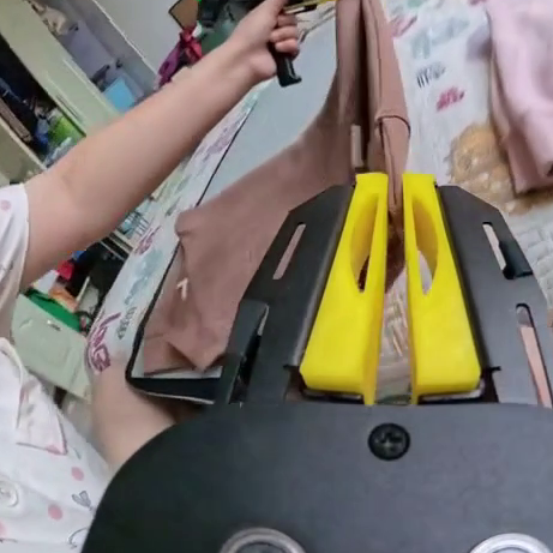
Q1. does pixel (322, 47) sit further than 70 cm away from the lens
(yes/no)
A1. yes

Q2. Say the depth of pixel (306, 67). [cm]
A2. roughly 104.2 cm

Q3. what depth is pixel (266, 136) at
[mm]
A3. roughly 876 mm

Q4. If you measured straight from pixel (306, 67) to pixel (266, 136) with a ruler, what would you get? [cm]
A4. roughly 40.0 cm

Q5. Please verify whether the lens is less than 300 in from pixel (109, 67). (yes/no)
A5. yes

